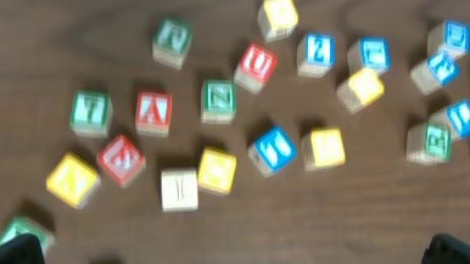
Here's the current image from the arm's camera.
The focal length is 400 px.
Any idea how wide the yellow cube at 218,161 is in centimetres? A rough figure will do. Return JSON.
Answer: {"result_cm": 3}
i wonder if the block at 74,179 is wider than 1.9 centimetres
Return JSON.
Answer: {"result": true}
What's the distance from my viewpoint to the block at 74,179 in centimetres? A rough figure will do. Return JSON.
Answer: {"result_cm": 32}
